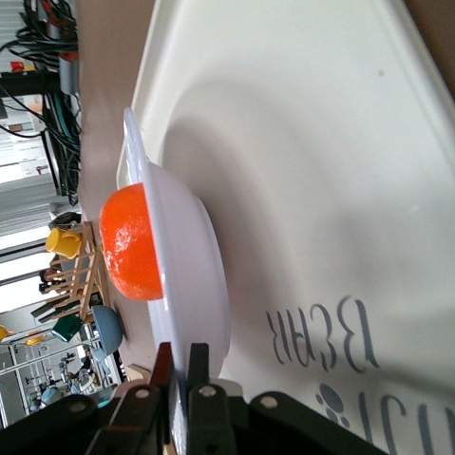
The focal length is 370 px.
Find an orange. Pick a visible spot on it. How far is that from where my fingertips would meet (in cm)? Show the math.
Where the fingertips would meet: pixel (183, 362), depth ≈ 16.4 cm
Orange: pixel (127, 245), depth ≈ 20.0 cm
Ahead = object depth - fingertip depth = 20.0 - 16.4 = 3.6 cm
Right of the fingertips ≈ -3.3 cm
Down from the fingertips ≈ -5.1 cm
Total distance = sqrt(ahead^2 + right^2 + down^2) = sqrt(3.6^2 + (-3.3)^2 + (-5.1)^2) = 7.1 cm
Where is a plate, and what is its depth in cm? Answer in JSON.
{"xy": [191, 314], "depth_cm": 15.8}
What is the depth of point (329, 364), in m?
0.162
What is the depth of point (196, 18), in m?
0.190
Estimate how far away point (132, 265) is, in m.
0.200
